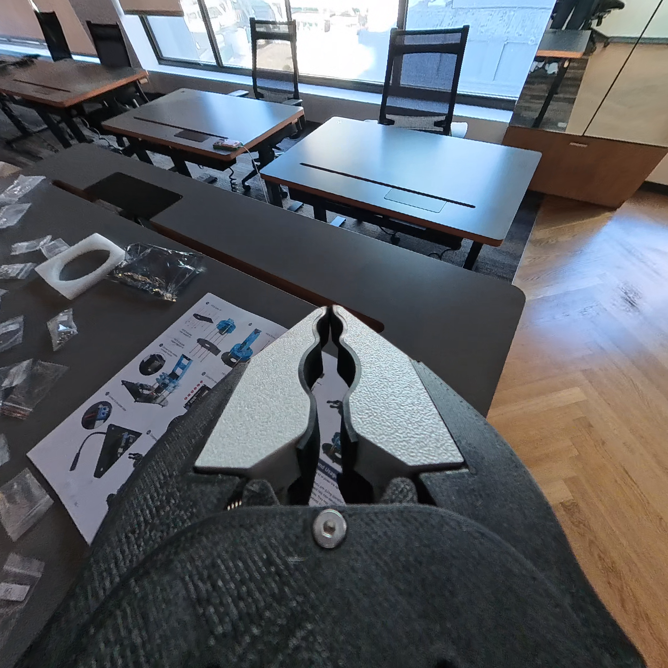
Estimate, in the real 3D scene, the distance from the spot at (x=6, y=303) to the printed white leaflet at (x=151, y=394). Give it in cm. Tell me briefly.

Close to 35.5 cm.

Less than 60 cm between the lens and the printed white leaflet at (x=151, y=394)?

Yes.

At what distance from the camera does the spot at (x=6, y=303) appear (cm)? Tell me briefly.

About 46.3 cm from the camera.

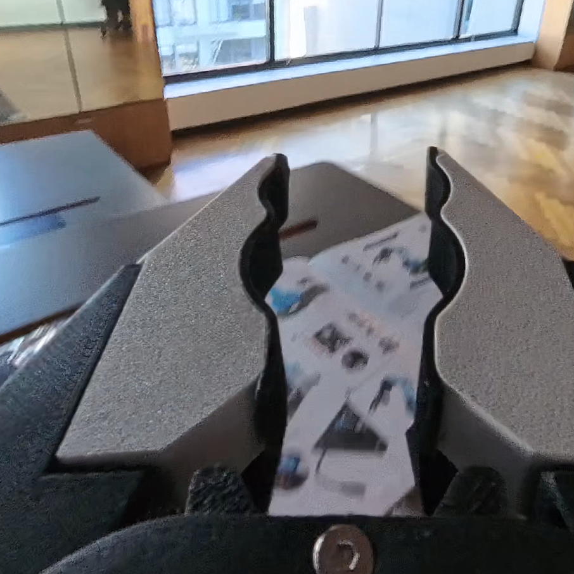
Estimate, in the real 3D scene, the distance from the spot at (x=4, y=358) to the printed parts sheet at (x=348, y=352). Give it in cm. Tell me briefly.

Close to 29.9 cm.

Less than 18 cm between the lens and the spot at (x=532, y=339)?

Yes.

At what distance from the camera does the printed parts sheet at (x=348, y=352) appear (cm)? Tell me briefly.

About 51.0 cm from the camera.

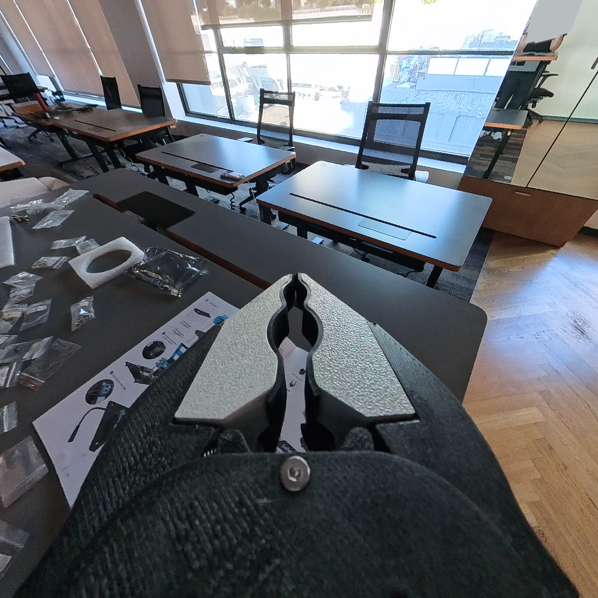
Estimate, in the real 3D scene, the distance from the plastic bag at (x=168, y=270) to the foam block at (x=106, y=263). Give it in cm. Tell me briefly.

Close to 16.9 cm.

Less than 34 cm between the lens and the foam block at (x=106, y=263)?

No.

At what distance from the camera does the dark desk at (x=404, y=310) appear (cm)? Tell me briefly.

About 42.3 cm from the camera.

